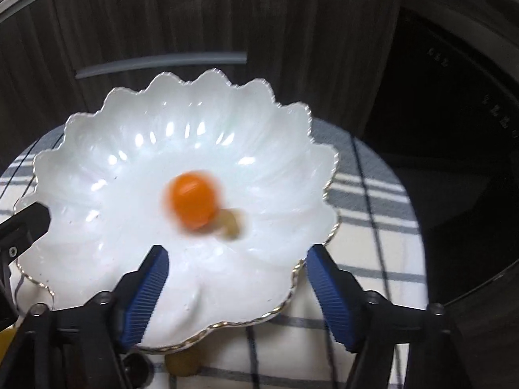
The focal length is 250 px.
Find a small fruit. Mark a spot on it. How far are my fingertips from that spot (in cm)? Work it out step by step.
Where the fingertips would meet: pixel (239, 250), depth ~ 12.9 cm
Small fruit: pixel (192, 195), depth ~ 18.7 cm
Forward = object depth - fingertip depth = 18.7 - 12.9 = 5.8 cm
Right of the fingertips ~ -3.5 cm
Down from the fingertips ~ -2.7 cm
Distance = sqrt(forward**2 + right**2 + down**2) = sqrt(5.8**2 + (-3.5)**2 + (-2.7)**2) = 7.3 cm
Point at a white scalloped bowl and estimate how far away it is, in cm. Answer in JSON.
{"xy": [103, 183], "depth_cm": 24.7}
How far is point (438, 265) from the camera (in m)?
0.369
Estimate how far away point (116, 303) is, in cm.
7.0
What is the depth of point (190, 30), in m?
0.570
